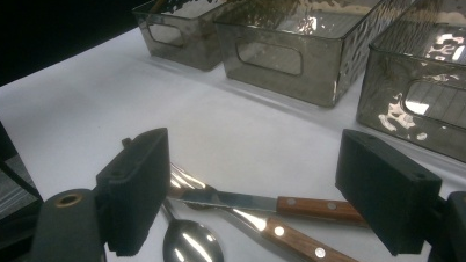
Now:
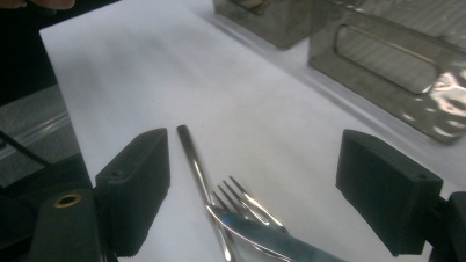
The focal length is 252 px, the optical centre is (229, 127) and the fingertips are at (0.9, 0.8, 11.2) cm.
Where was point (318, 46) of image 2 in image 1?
[229, 61]
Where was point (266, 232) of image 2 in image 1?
[198, 192]
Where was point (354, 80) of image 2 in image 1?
[260, 79]
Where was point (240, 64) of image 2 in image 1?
[173, 86]
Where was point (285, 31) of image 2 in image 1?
[205, 57]
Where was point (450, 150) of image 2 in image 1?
[333, 111]
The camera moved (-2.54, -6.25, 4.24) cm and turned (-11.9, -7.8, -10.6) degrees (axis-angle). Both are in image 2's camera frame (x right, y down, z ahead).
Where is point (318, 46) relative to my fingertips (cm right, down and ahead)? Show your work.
In image 1: (229, 61)
Lens distortion: small
Without the rotation = (229, 61) rotated by (11.9, 7.8, 10.6) degrees = (283, 4)
Shift in y = 4 - 46 = -42 px
Pixels from centre = 4 - 127 = -123 px
Depth = (focal length * move down - pixels from centre * move ahead) / shift = (252 * (-6.25) - (-123) * 4.24) / (-42) = (-1575 - (-521.52)) / (-42) = -1053.48 / (-42) = 25.1 cm
Right of the camera = (x - centre x) * depth / focal length = (318 - 229) * 25.1 / 252 = 8.9 cm
Down from the camera = (y - centre y) * depth / focal length = (46 - 127) * 25.1 / 252 = -8.1 cm
Offset = (right, down, depth) - fingertips = (8.9, -8.1, 25.1) - (0.9, 0.8, 11.2) = (8.0, -8.9, 13.9) cm
Between the fingers? no
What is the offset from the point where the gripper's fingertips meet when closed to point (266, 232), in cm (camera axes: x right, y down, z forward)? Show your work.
In image 1: (198, 192)
Lens distortion: small
Without the rotation = (198, 192) rotated by (11.9, 7.8, 10.6) degrees = (227, 135)
Shift in y = 135 - 232 = -97 px
Pixels from centre = 135 - 127 = 8 px
Depth = (focal length * move down - pixels from centre * move ahead) / shift = (252 * (-6.25) - 8 * 4.24) / (-97) = (-1575 - 33.92) / (-97) = -1608.92 / (-97) = 16.6 cm
Right of the camera = (x - centre x) * depth / focal length = (266 - 229) * 16.6 / 252 = 2.4 cm
Down from the camera = (y - centre y) * depth / focal length = (232 - 127) * 16.6 / 252 = 6.9 cm
Offset = (right, down, depth) - fingertips = (2.4, 6.9, 16.6) - (0.9, 0.8, 11.2) = (1.5, 6.1, 5.4) cm
Between the fingers? no
